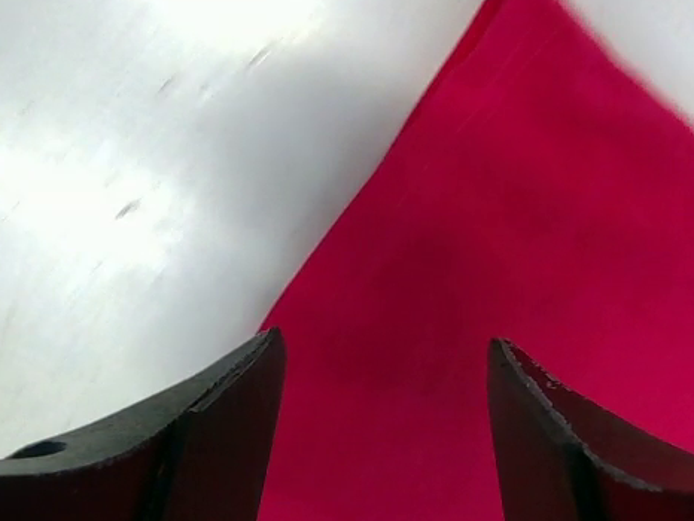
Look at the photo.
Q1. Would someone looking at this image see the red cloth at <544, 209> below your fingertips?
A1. No

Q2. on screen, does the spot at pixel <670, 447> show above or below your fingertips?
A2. Below

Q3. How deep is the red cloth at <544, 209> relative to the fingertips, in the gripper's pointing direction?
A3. 0.071 m

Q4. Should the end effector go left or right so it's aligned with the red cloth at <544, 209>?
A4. Right

